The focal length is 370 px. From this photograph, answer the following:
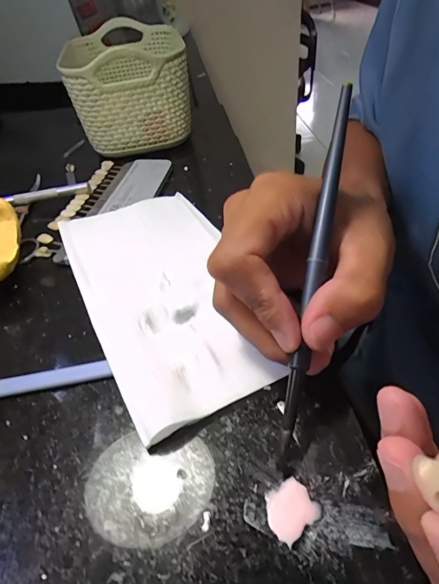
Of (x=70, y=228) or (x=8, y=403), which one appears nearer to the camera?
(x=8, y=403)

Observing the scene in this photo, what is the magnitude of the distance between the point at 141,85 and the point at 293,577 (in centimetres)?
35.5

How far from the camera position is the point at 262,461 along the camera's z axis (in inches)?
5.95

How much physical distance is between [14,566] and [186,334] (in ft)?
0.38

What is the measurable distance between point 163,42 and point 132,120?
16.0 centimetres

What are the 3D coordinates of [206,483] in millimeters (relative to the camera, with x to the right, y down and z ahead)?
(-5, 77, 147)

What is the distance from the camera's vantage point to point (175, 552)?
132 millimetres

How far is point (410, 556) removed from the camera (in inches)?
4.88

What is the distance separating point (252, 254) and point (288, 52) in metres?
1.18

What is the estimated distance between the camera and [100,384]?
0.608 feet

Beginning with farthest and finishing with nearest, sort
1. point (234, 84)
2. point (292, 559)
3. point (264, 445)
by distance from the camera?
1. point (234, 84)
2. point (264, 445)
3. point (292, 559)

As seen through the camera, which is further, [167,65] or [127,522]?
[167,65]

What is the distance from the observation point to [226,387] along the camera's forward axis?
0.558ft

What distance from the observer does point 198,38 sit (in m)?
0.95

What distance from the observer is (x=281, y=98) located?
3.736ft

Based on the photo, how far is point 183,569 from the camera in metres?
0.13

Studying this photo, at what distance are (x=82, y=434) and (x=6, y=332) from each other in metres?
0.09

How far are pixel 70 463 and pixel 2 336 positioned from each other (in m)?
0.10

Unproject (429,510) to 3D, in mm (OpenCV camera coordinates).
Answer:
(55, 58, 96)

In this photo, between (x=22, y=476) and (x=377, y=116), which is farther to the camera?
(x=377, y=116)

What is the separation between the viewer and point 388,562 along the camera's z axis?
4.87 inches

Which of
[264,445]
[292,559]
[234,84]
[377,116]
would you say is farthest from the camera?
[234,84]

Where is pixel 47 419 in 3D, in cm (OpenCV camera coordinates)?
(-8.2, 6.1, 17.4)
